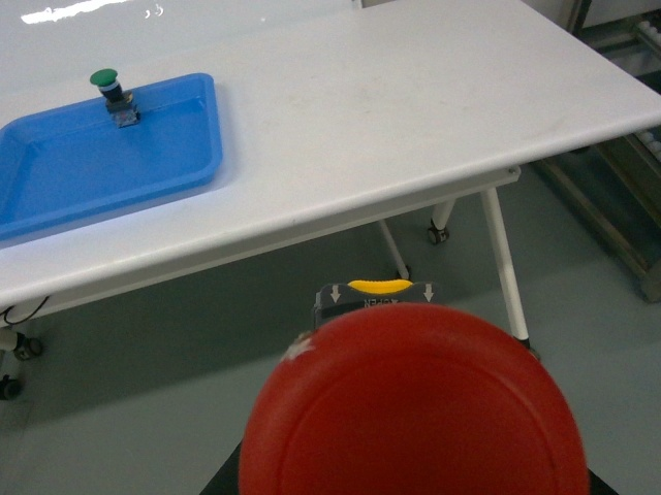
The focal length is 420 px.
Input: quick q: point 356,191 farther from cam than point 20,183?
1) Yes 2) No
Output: 2)
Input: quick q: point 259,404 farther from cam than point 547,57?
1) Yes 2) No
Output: 2)
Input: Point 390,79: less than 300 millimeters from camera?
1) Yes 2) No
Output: 2)
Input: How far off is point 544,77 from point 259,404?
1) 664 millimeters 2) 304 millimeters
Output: 1)
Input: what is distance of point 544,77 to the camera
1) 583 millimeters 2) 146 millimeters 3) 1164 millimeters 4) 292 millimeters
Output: 1)
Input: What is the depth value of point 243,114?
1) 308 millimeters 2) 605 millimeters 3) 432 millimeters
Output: 2)
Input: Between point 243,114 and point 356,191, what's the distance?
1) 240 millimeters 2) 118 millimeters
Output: 1)
